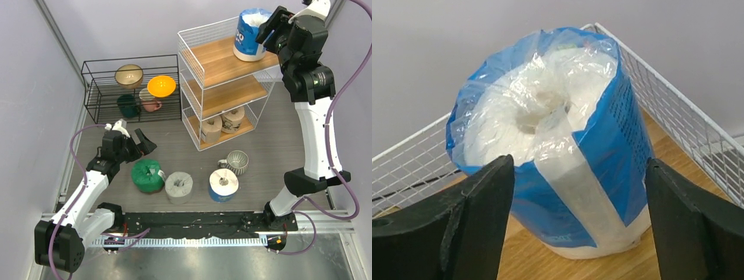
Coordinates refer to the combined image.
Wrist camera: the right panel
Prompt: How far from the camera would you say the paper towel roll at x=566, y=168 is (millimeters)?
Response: 159

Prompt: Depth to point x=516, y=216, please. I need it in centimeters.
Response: 19.7

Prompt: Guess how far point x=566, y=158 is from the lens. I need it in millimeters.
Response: 157

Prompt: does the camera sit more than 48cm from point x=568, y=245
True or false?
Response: False

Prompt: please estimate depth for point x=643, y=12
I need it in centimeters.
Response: 47.5

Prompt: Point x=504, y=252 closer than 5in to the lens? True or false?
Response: False

